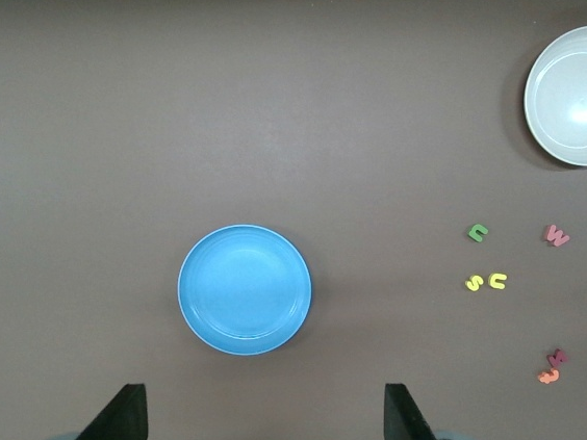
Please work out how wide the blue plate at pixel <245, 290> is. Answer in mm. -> That'd be about 200 mm.
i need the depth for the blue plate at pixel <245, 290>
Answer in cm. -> Close to 61.8 cm.
